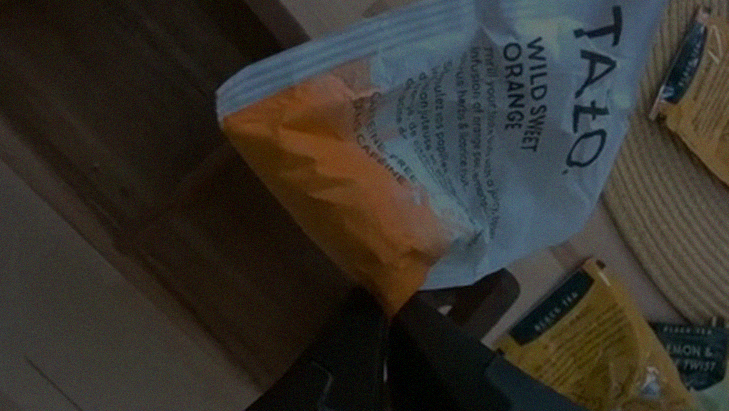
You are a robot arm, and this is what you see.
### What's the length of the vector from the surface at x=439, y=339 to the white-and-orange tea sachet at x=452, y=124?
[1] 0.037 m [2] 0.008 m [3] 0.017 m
1

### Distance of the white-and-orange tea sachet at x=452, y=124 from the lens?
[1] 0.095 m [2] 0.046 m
1

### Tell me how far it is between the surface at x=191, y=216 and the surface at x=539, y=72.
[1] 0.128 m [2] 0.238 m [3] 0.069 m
1

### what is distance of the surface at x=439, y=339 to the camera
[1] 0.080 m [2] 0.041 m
1

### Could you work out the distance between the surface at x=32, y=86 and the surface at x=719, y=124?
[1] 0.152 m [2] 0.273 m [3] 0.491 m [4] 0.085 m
2

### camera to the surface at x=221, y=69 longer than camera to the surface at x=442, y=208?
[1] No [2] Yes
2

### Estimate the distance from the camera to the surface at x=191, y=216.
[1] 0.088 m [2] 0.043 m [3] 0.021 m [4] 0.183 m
4

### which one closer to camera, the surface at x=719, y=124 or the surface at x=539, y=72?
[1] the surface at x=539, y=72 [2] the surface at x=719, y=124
1

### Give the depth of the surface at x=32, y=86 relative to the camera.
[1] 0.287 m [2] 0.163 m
2

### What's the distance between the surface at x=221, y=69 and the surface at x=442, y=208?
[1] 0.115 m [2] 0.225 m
1

